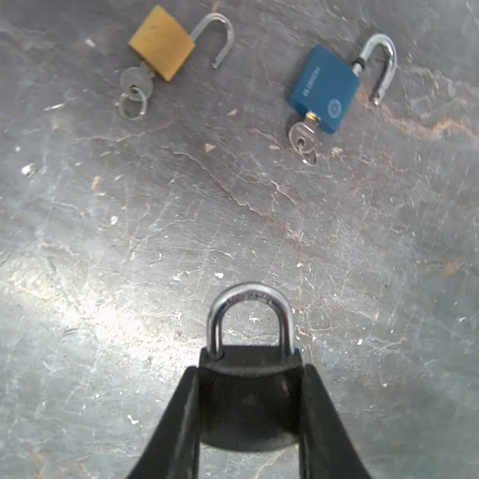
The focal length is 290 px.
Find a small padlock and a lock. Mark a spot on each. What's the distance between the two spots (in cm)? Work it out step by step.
Small padlock: at (161, 41), depth ≈ 14.8 cm
Lock: at (250, 376), depth ≈ 8.3 cm
Difference in the image plane ≈ 13.6 cm
Depth difference = 14.8 − 8.3 = 6.5 cm
Total distance = √(difference in the image plane² + depth difference²) = √(13.6² + 6.5²) = 15.1 cm
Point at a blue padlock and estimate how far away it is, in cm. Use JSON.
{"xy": [327, 86], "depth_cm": 17.6}
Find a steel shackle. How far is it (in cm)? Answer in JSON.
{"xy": [259, 292], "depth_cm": 10.5}
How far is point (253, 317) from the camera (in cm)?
20.1
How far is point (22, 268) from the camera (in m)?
0.154
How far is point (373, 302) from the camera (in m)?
0.232
